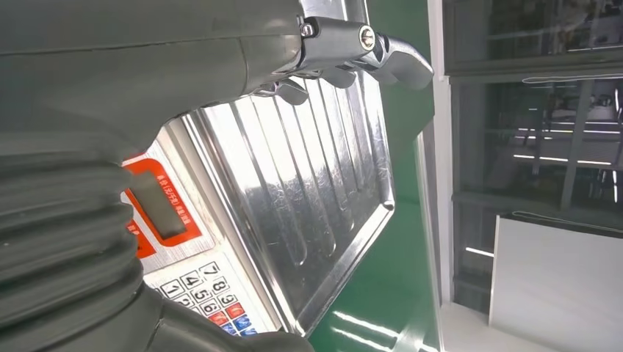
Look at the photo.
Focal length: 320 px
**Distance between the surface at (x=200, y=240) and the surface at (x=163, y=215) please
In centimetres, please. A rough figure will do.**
3 centimetres

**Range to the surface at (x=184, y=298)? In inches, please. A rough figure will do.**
9 inches

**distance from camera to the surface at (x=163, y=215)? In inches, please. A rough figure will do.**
8 inches

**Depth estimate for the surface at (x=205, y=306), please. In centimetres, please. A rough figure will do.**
24 centimetres

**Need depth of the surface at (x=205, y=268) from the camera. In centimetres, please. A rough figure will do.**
22 centimetres

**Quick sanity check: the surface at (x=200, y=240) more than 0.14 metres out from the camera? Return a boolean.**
true

